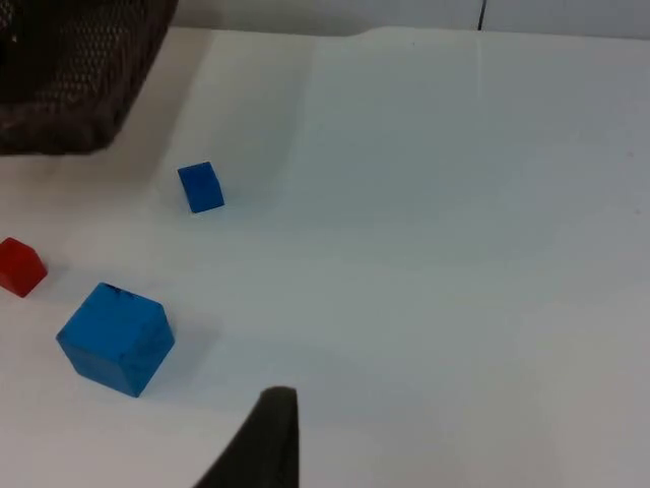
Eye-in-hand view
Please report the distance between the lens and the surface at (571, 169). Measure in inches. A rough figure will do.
Maybe 22in.
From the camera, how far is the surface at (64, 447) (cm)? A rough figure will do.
Approximately 40cm.
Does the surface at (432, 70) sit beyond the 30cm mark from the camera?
yes
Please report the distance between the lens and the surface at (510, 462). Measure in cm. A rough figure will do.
39cm.
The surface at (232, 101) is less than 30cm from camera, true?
no
